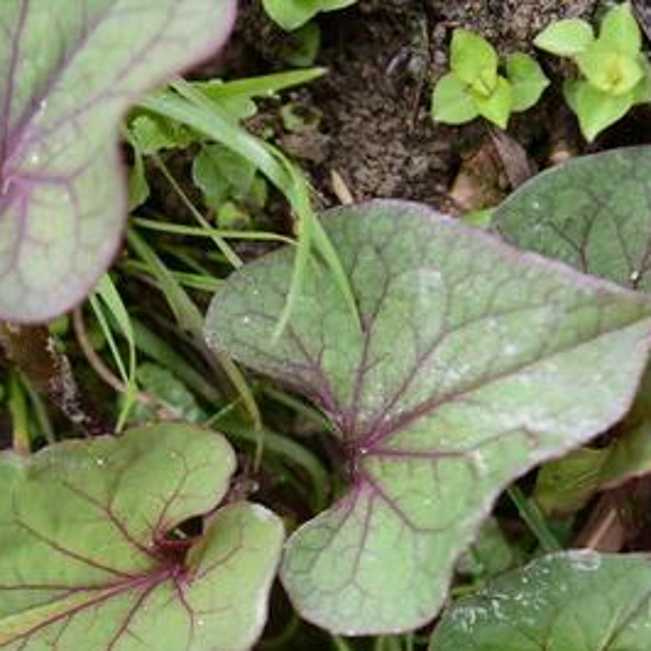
- distance between the young sprout near 485,84 and the surface at 480,480: 0.06m
- depth of the young sprout near 485,84: 0.31m
- depth at the surface at 573,343: 0.28m
- sensor-to-surface at 480,480 distance: 0.28m
- the surface at 564,639 range from camera: 0.30m
